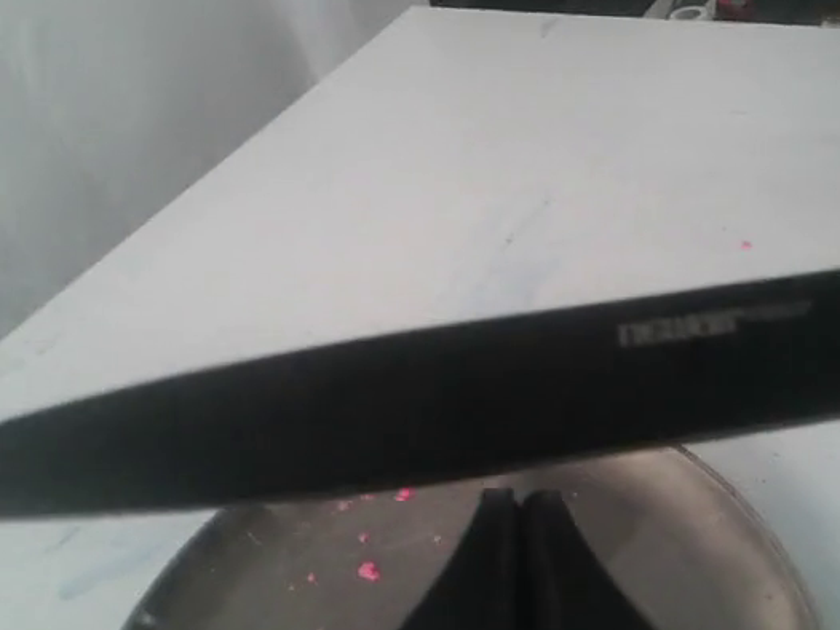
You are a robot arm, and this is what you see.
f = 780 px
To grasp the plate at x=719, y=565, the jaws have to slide right.
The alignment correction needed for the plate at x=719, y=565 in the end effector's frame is 74 mm to the right and 105 mm down.
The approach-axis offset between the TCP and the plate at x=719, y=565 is 138 mm.
